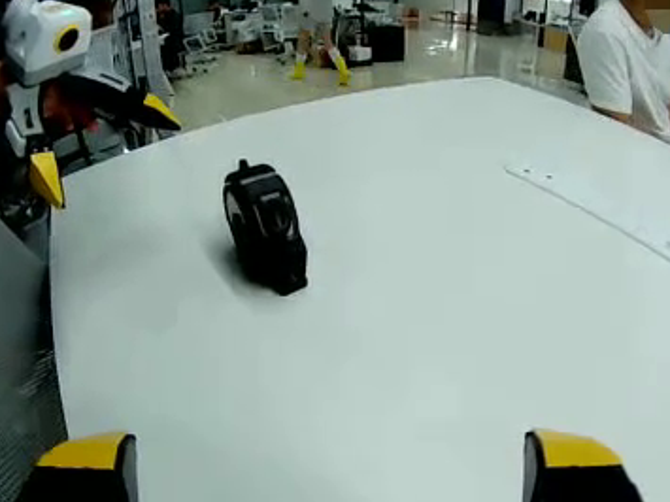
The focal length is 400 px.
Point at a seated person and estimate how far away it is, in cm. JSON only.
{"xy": [636, 38], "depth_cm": 74.2}
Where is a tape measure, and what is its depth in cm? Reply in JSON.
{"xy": [265, 227], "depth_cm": 31.5}
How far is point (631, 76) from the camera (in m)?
0.794
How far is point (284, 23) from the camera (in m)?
4.703
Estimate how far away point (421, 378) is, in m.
0.257
